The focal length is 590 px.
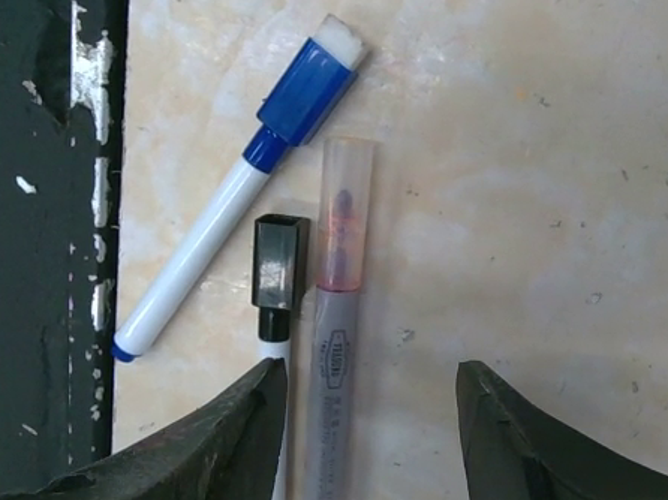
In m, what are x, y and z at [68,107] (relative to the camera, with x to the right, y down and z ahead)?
(-0.071, -0.038, 0.166)

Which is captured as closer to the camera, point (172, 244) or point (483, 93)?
point (483, 93)

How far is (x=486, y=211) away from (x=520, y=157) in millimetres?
16

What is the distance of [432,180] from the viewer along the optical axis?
152mm

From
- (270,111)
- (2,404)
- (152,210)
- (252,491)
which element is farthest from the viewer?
(2,404)

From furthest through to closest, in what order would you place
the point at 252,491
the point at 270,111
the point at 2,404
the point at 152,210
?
the point at 2,404 > the point at 152,210 > the point at 270,111 > the point at 252,491

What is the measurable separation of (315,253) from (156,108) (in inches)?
2.24

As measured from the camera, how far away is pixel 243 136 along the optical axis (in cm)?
16.0

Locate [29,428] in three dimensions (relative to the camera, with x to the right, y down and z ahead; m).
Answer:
(-0.097, 0.057, 0.192)

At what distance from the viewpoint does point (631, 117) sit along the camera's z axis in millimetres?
140

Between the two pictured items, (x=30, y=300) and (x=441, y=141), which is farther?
(x=30, y=300)

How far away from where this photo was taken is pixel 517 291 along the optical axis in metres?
0.15

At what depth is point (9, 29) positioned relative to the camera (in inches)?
6.48

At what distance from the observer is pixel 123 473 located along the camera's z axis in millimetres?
79

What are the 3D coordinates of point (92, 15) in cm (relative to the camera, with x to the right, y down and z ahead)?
(-6.2, -6.0, 16.0)

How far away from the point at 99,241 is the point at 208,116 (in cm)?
4.9

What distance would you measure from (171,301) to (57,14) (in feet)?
0.26

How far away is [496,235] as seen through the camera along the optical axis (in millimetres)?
152

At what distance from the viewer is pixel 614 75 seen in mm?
138

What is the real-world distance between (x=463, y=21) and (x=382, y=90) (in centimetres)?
2.5

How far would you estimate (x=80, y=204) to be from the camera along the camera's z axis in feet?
0.56

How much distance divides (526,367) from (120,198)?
12.3cm
